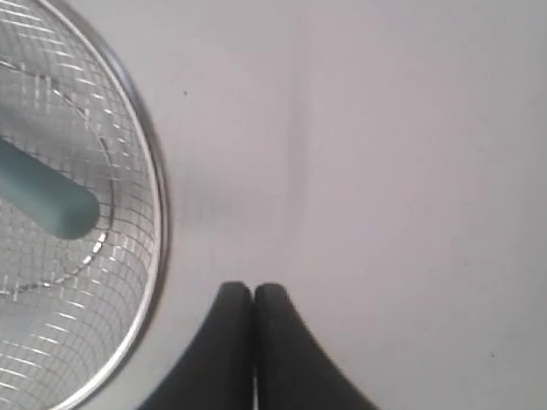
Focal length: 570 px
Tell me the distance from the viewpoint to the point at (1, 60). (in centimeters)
Around 25.6 cm.

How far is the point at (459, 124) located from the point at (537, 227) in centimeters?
I'd say 5.1 cm.

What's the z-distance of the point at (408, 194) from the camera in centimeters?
Roughly 24.2 cm.

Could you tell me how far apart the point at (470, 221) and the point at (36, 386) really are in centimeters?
Looks like 22.5 cm.

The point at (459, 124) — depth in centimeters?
Its depth is about 23.4 cm.

